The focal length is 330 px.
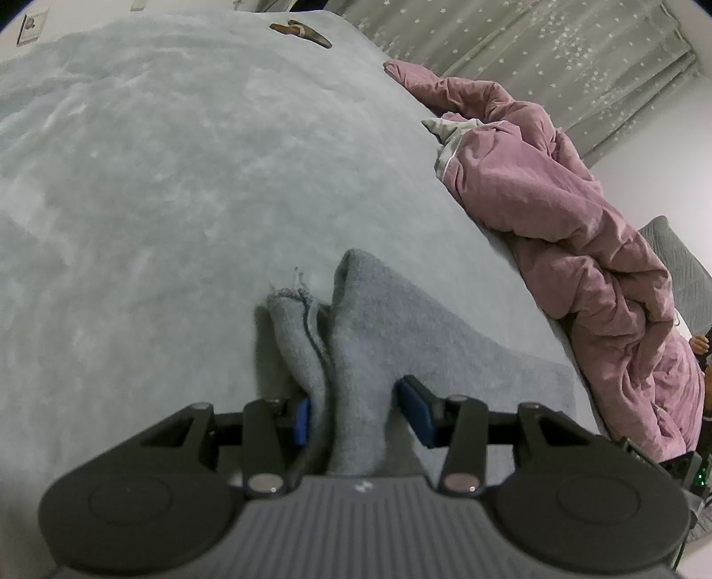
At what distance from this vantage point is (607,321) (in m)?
0.409

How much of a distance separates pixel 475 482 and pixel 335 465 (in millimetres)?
60

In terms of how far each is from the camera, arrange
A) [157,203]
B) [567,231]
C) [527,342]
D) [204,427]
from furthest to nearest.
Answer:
[567,231]
[527,342]
[157,203]
[204,427]

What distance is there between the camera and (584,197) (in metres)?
0.405

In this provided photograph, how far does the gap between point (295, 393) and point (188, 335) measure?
56 mm

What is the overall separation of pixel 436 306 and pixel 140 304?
151 millimetres

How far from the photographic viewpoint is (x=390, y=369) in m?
0.145

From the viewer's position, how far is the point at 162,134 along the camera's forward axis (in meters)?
0.165

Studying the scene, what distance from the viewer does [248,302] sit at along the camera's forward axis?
15.8 cm

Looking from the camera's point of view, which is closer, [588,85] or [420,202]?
[420,202]

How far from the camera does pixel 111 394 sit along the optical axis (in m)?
0.094

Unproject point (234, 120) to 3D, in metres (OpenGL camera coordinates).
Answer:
(-0.103, 0.148, -0.221)

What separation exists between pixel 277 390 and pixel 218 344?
0.034 metres

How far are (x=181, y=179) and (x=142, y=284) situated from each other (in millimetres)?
76

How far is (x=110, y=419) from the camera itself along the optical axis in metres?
0.089

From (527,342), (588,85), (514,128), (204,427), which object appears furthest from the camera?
(588,85)

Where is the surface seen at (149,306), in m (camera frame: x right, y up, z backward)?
(-0.093, 0.000, -0.122)

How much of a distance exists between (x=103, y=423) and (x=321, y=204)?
0.203 m

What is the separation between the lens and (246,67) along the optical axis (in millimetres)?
281

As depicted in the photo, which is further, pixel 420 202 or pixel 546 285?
pixel 546 285

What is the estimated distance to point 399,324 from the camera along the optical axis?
0.161 metres

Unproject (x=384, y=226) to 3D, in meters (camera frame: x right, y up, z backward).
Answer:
(0.018, 0.070, -0.283)

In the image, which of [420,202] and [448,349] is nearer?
[448,349]
